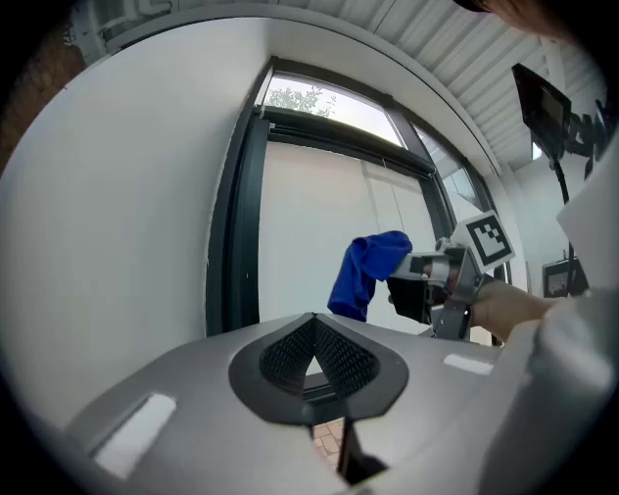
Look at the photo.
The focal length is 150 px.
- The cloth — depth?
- ~15.7 centimetres
